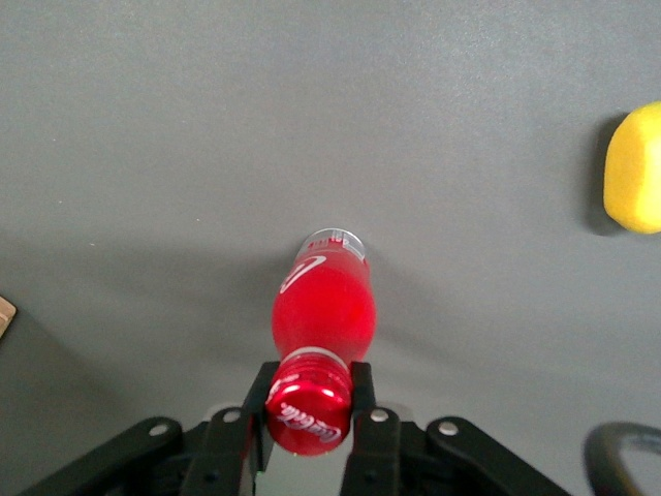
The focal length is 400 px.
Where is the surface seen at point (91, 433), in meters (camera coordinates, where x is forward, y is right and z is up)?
(0.341, -0.212, -0.161)

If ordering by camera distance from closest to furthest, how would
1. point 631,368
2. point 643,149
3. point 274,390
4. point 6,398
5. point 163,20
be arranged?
1. point 274,390
2. point 643,149
3. point 163,20
4. point 631,368
5. point 6,398

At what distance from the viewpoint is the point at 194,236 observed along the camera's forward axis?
30.0cm

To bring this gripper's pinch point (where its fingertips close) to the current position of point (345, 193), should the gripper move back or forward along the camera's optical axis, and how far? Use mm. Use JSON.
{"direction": "forward", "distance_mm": 134}

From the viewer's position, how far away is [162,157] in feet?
0.946

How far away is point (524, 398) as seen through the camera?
0.320m

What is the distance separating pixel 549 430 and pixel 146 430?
13.16 inches

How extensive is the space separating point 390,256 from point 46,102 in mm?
273

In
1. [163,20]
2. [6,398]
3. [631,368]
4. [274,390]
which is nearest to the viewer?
[274,390]

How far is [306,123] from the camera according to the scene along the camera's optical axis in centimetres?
28.0

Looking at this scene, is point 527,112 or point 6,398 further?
point 6,398

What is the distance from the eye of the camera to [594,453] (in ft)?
1.077

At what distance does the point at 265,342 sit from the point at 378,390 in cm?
9.9

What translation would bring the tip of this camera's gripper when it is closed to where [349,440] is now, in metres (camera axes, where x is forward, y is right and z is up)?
(0.178, 0.021, -0.108)

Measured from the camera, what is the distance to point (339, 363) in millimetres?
135

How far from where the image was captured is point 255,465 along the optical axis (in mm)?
115

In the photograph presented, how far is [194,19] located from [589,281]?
1.115 ft

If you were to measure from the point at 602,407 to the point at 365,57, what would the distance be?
1.079 ft

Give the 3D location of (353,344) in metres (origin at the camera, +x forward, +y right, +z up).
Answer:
(0.162, 0.007, -0.039)

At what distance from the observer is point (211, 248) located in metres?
0.302

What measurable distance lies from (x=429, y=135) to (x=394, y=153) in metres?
0.027

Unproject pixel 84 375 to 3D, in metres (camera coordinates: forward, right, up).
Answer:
(0.329, -0.210, -0.106)

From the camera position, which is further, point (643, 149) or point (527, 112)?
point (527, 112)

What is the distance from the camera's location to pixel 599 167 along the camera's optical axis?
0.279 meters

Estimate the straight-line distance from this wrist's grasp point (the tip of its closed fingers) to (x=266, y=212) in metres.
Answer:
0.166

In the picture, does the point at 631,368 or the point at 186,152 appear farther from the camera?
the point at 631,368

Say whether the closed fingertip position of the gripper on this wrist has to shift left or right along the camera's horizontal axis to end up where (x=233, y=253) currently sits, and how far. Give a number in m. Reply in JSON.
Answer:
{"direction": "left", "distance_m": 0.067}
